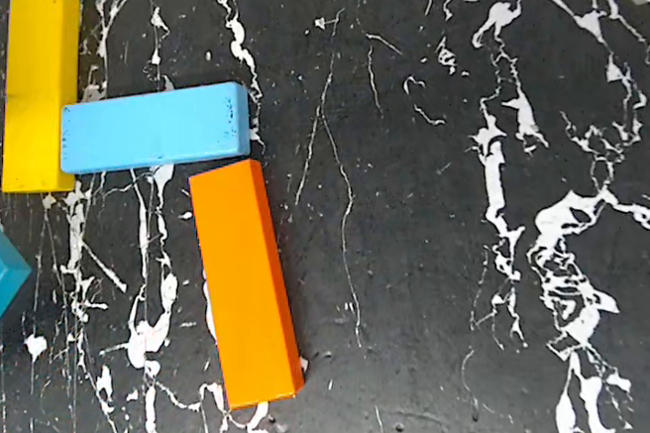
[INFO] width across the orange bar: 1.3 inches
[INFO] the light blue block located at (189, 123) camera distance: 11.2 inches
[INFO] the yellow block located at (45, 11) or the orange bar farther away: the yellow block
